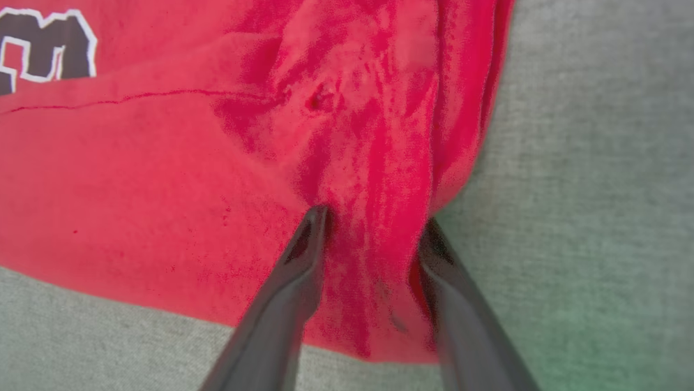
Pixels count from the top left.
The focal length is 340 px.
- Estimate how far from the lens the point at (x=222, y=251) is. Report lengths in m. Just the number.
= 0.112
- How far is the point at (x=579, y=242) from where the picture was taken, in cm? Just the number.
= 7.7
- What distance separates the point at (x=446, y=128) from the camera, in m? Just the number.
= 0.084
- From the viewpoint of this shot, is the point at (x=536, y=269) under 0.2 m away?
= yes
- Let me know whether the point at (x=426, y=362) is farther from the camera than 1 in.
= yes
